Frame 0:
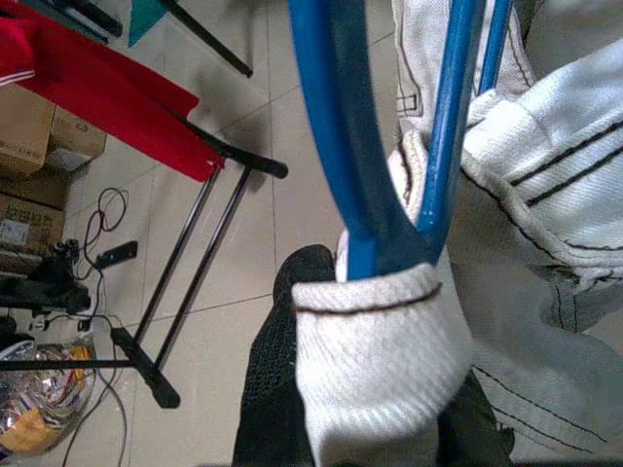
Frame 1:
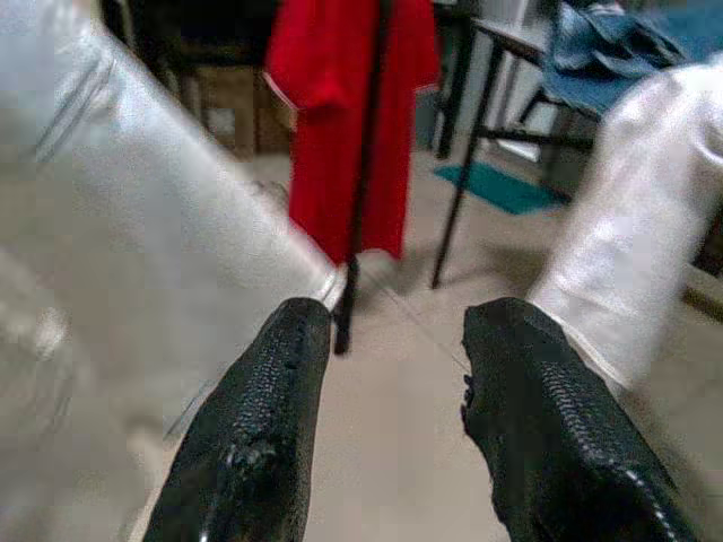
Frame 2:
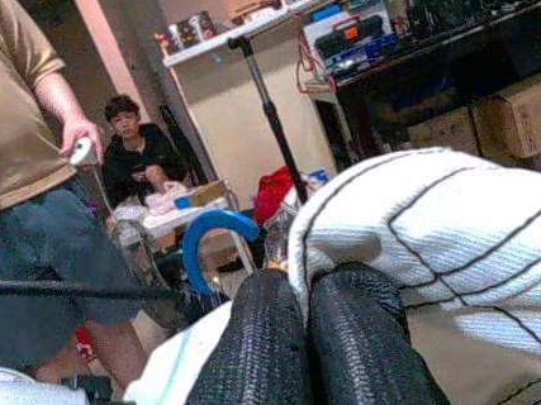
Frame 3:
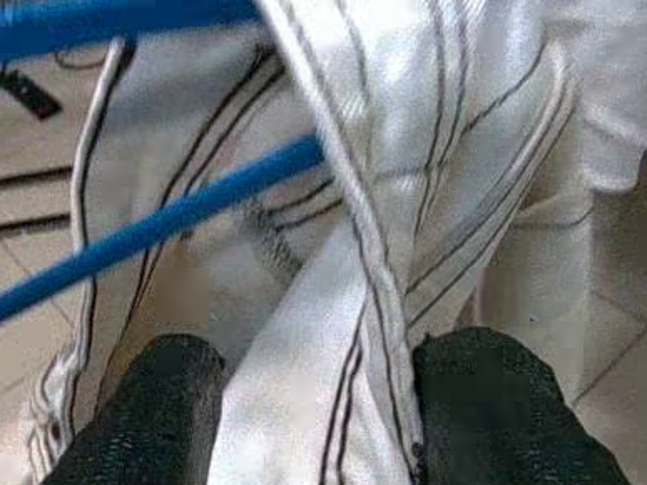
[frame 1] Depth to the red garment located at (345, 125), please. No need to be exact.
~86 centimetres.
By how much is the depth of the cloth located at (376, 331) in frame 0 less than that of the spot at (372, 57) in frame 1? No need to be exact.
80 centimetres.
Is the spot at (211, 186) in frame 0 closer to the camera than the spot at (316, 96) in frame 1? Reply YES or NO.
NO.
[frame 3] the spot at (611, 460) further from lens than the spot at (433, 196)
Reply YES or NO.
NO.
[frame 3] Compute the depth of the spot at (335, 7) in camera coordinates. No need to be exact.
~9 centimetres.
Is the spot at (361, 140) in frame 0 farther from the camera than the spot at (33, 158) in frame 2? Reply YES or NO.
NO.
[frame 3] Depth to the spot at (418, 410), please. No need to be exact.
~9 centimetres.
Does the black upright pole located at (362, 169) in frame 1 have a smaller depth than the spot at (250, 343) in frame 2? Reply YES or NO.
NO.
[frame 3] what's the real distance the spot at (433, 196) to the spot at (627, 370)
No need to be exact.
~87 centimetres.
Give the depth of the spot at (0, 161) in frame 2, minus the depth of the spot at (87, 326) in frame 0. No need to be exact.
-23 centimetres.
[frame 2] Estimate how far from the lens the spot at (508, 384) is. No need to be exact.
~11 centimetres.
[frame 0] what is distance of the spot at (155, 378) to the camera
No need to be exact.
~103 centimetres.
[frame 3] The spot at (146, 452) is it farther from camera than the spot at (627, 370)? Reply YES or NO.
NO.
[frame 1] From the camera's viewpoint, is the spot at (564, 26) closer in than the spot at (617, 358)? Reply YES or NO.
NO.
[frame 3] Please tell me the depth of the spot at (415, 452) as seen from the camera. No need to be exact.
~9 centimetres.
